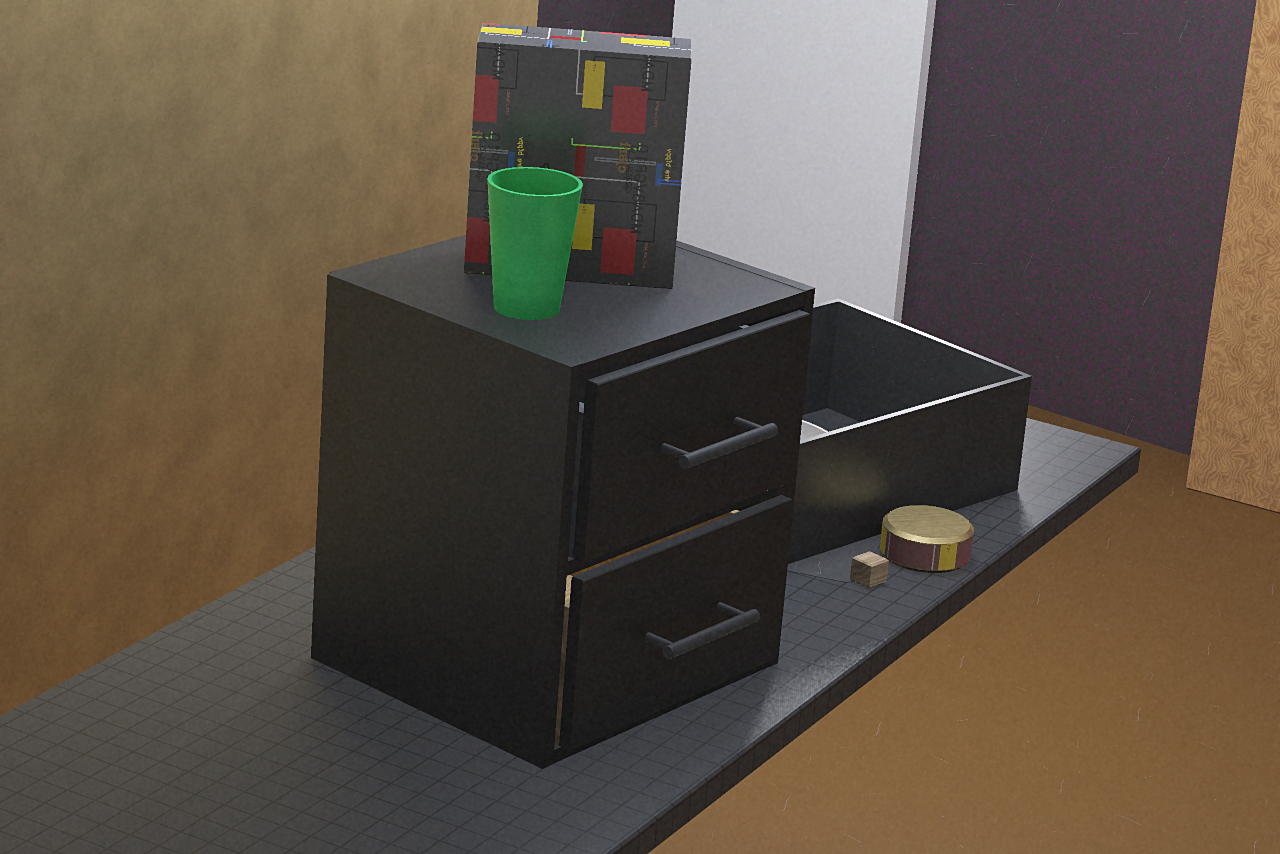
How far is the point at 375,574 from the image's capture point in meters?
2.756

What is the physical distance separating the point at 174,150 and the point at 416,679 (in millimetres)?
656

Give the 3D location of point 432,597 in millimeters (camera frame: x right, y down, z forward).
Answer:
(-168, 138, 2717)

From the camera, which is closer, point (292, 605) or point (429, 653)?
point (429, 653)

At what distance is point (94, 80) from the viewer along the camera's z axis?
3.009 metres

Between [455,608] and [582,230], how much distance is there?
0.322 m

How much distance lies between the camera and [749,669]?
2.842m

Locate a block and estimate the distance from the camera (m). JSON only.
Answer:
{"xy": [869, 569], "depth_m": 3.048}

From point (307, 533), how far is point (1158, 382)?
2.442 metres

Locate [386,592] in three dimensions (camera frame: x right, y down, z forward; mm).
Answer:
(-207, 135, 2753)

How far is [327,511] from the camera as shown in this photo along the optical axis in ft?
9.112

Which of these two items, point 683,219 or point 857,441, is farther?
point 683,219

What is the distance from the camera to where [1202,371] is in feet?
18.274

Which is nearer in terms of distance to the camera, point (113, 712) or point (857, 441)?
point (113, 712)

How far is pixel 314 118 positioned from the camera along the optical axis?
3334 millimetres

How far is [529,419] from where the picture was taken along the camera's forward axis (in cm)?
259.6

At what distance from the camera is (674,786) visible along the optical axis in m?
2.668

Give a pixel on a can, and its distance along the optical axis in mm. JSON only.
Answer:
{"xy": [926, 539], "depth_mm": 3086}

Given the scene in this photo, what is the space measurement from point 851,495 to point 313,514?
66.5cm
